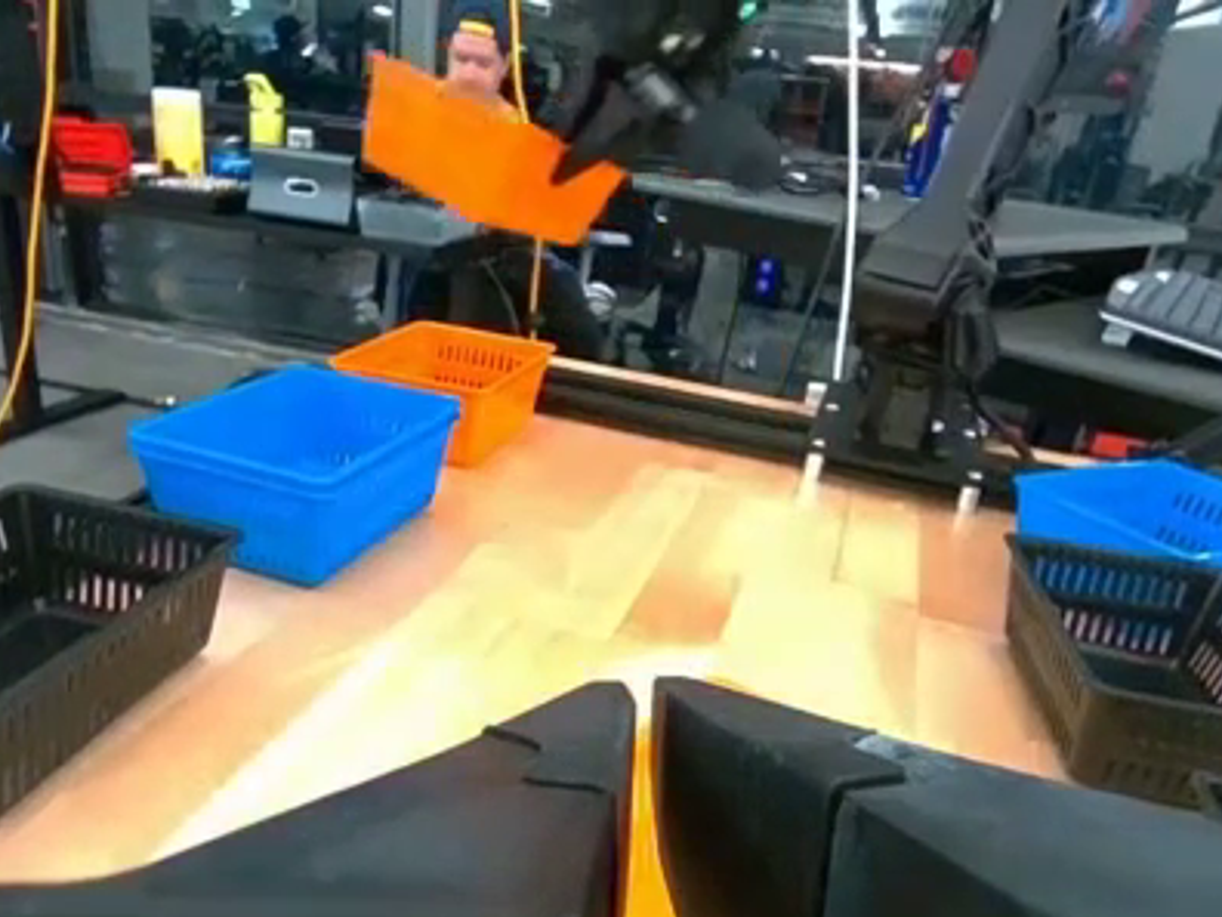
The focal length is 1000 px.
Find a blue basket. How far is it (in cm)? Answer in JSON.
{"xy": [344, 477], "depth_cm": 49.3}
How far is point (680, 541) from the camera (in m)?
0.626
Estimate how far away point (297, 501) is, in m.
0.487
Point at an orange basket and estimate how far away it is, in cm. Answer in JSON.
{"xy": [467, 155], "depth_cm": 56.3}
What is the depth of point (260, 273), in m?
3.527
